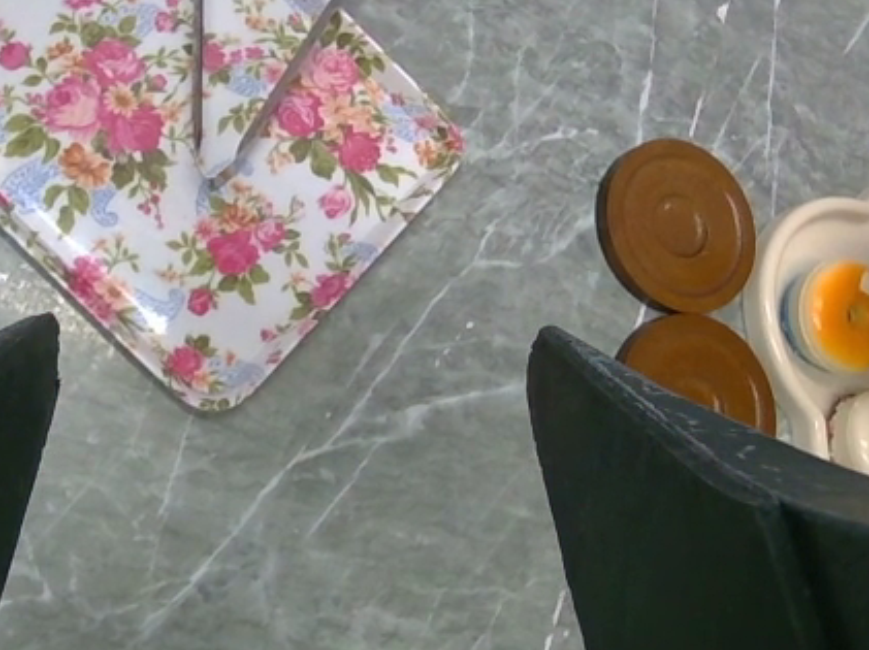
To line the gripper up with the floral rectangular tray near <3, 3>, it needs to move 0.160 metres left.
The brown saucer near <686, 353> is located 0.393 metres from the end effector's fingertips.
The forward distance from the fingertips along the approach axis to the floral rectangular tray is 0.270 metres.
